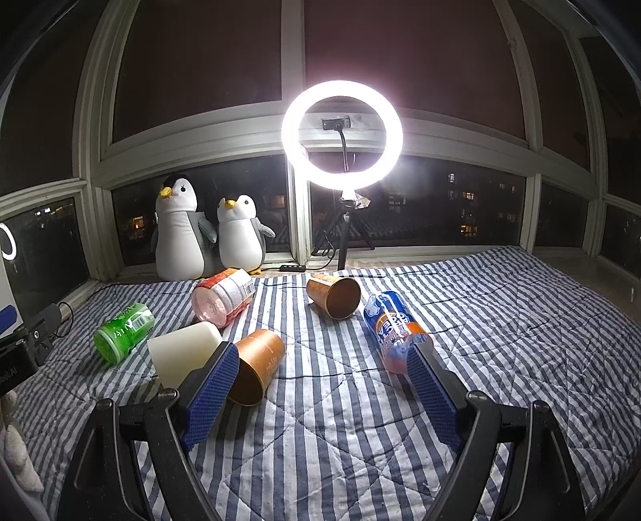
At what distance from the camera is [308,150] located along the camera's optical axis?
575 millimetres

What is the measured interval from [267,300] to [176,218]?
0.332 meters

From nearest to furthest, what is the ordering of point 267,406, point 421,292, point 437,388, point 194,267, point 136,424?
point 136,424 < point 437,388 < point 267,406 < point 421,292 < point 194,267

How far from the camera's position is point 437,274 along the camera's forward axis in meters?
0.562

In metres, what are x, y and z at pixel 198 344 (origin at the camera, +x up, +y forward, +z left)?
(-0.083, 0.270, 0.153)

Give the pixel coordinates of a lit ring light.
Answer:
(341, 134)

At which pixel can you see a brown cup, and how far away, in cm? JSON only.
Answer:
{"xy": [257, 367], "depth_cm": 24.0}

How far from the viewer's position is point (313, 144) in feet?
1.841

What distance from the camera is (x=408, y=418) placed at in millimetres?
228

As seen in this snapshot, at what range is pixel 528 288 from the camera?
16.90 inches

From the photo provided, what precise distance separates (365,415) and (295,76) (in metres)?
0.746

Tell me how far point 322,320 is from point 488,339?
0.287 m

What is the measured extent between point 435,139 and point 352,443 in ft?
2.454

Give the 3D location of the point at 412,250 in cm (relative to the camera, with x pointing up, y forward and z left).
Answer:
(8.8, 74.7, -28.6)

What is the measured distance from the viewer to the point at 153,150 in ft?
1.713

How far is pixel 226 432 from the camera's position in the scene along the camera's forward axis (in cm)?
21.6

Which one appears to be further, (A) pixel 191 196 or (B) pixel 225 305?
(A) pixel 191 196

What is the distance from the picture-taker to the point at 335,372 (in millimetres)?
307

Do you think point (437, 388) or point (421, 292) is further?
point (421, 292)

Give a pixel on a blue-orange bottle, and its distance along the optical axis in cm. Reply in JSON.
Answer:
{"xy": [397, 333], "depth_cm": 28.2}

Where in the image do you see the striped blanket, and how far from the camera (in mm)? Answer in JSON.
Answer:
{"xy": [501, 321], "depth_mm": 360}
